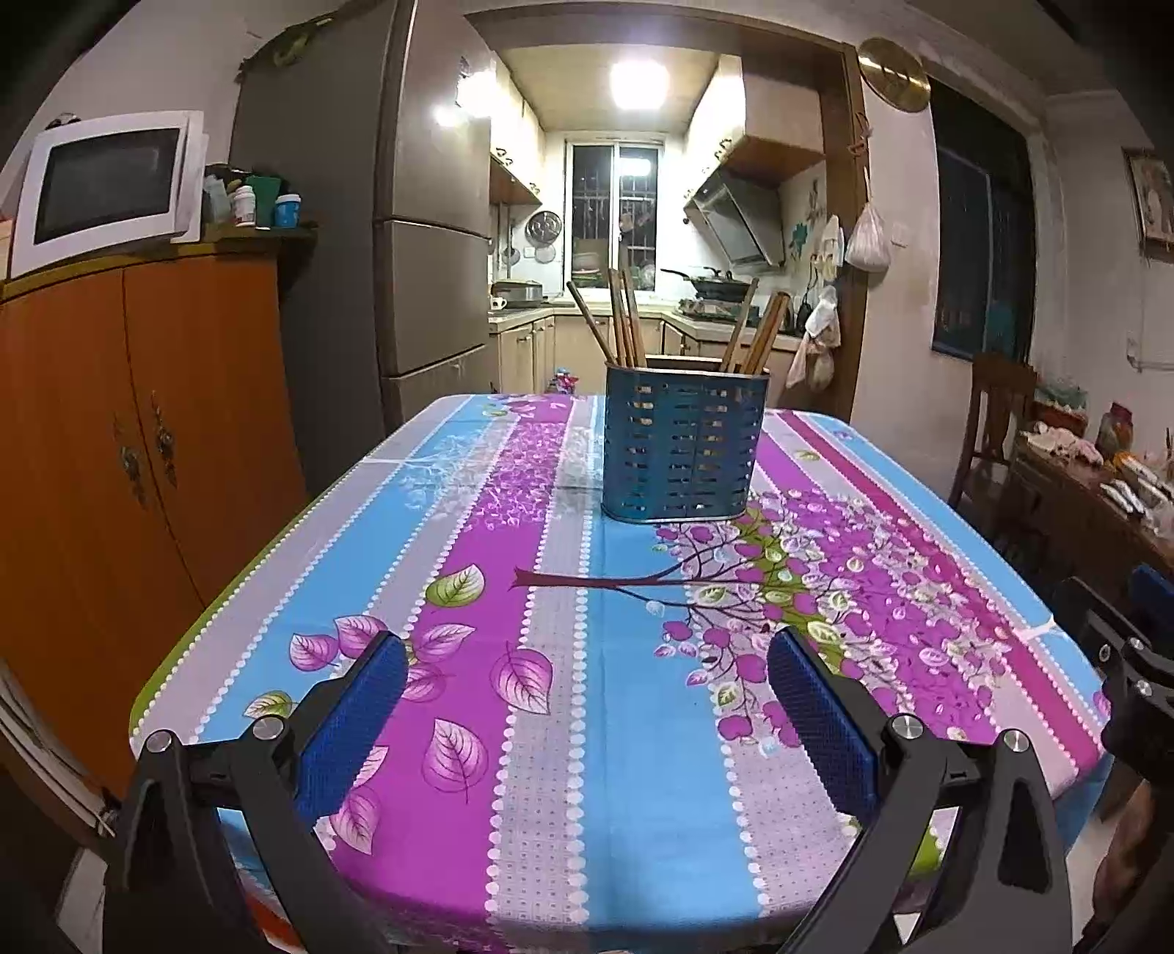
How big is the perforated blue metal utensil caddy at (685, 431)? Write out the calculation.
Real size ≈ 15.9 cm
Opposite edges: (682, 519), (688, 356)
Size in pixels = √((688 - 682)² + (519 - 356)²) = 163 px
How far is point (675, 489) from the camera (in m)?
0.403
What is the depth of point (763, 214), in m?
1.914
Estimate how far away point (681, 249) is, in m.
3.150
